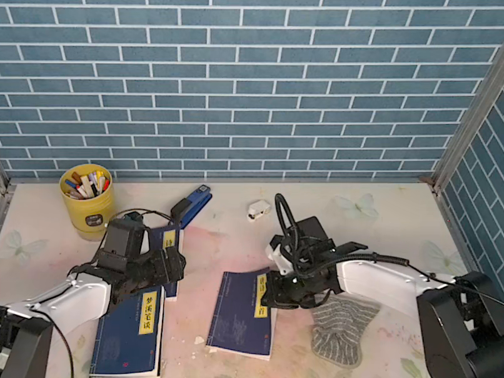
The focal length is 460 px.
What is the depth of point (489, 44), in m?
0.979
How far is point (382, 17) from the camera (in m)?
0.926
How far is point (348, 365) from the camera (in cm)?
90.8
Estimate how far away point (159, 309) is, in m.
0.924
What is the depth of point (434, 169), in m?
1.253
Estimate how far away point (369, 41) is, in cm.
97.0
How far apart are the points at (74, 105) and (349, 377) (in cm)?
84.8
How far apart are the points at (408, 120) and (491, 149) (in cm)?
19.5
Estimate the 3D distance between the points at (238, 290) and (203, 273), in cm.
9.3
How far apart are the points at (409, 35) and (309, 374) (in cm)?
72.5
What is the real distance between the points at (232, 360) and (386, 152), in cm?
69.1
